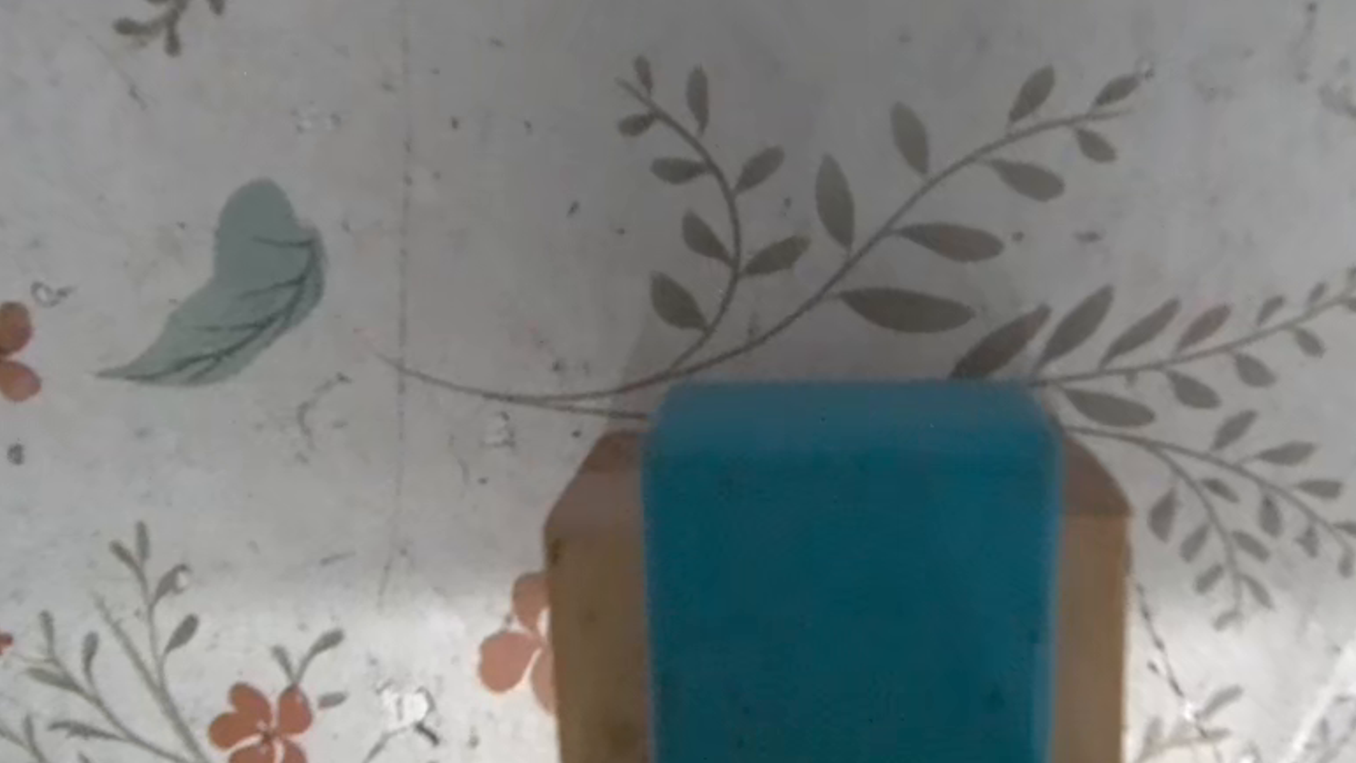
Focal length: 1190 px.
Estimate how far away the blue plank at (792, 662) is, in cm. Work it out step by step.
True size: about 2.9 cm
Edge pixels: (652, 663), (1051, 661)
Apparent size = sqrt((1051 - 652)^2 + (663 - 661)^2) = 399 px
Depth = focal length * true size / apparent size = 1190 * 2.9 / 399 = 8.6 cm
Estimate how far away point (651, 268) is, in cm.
12.4
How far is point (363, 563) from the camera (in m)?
0.132
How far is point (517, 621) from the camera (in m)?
0.133
